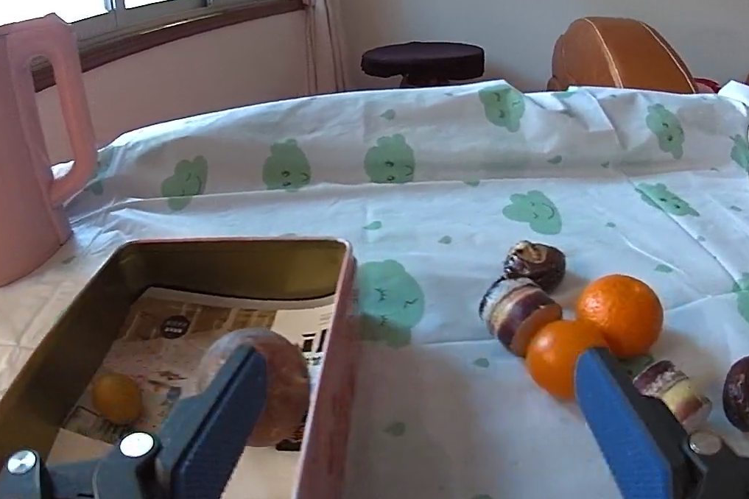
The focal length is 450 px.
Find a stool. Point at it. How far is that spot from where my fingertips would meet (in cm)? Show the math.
Where the fingertips would meet: at (418, 348), depth ≈ 13.1 cm
Stool: at (426, 65), depth ≈ 193.8 cm
Forward = object depth - fingertip depth = 193.8 - 13.1 = 180.7 cm
Right of the fingertips ≈ 2.9 cm
Down from the fingertips ≈ -78.6 cm
Straight-line distance = sqrt(forward^2 + right^2 + down^2) = sqrt(180.7^2 + 2.9^2 + (-78.6)^2) = 197.1 cm
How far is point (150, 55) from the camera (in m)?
1.196
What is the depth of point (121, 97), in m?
1.113
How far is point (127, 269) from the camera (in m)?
0.234
